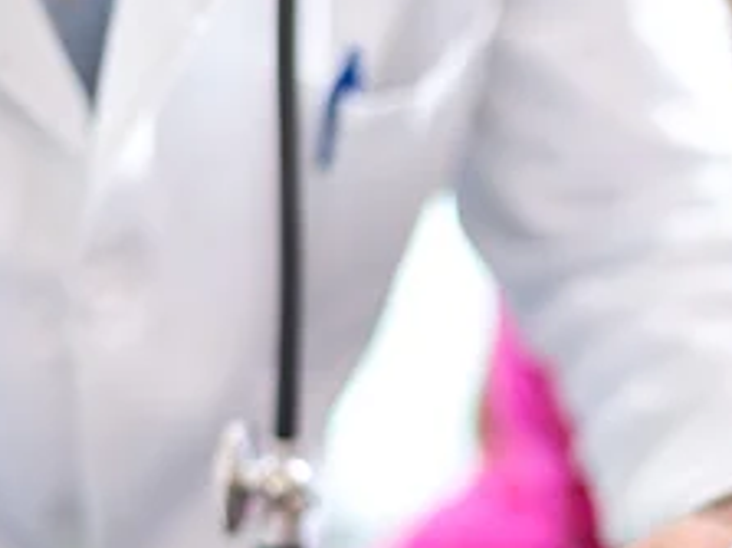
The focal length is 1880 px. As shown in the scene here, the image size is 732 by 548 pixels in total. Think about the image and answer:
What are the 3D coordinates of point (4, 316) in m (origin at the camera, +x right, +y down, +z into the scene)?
(-0.16, 0.02, 0.88)

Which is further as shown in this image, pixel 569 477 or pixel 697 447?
pixel 569 477

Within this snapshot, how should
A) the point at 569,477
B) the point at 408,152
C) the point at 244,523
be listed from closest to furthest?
1. the point at 244,523
2. the point at 408,152
3. the point at 569,477

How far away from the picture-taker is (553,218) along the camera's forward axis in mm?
1020

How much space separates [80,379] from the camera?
35.2 inches

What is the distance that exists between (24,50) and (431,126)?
23 cm

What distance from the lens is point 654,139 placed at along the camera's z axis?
3.22ft

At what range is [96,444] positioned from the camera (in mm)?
905

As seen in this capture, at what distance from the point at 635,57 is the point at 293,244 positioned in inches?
10.0

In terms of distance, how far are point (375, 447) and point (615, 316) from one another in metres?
1.16

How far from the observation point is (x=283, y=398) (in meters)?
0.84

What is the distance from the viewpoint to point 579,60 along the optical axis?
1.01m

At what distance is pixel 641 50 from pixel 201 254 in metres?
0.26

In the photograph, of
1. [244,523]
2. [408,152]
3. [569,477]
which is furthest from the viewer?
[569,477]

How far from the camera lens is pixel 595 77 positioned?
1.00 m

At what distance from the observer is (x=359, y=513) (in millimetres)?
2056

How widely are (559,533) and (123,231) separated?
73 cm

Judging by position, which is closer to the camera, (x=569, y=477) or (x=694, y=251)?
(x=694, y=251)

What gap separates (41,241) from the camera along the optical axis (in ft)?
2.86

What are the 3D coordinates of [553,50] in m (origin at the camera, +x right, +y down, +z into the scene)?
(0.10, -0.12, 1.01)

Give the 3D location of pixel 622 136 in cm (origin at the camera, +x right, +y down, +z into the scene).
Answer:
(13, -7, 99)

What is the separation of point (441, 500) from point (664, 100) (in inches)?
32.6
